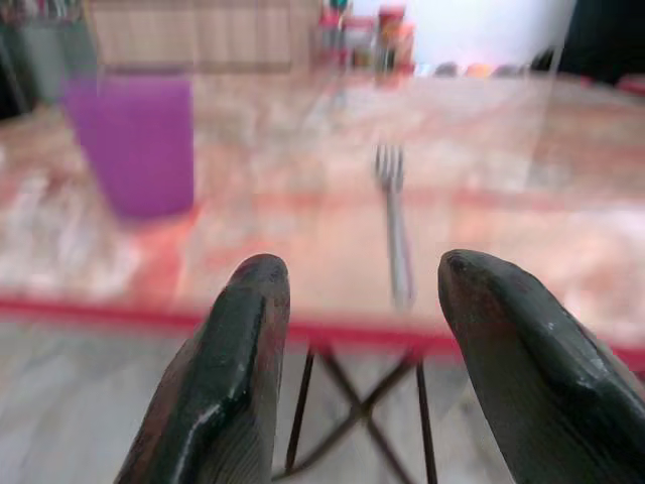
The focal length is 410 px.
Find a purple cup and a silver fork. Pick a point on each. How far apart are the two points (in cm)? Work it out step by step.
Purple cup: pixel (132, 140), depth ≈ 22.5 cm
Silver fork: pixel (395, 226), depth ≈ 24.7 cm
Gap across the image ≈ 15.7 cm
Depth gap = 24.7 - 22.5 = 2.2 cm
Total distance = √(gap across the image² + depth gap²) = √(15.7² + 2.2²) = 15.9 cm
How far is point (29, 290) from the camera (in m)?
0.194
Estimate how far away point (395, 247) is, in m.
0.225
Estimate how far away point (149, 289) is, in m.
0.193
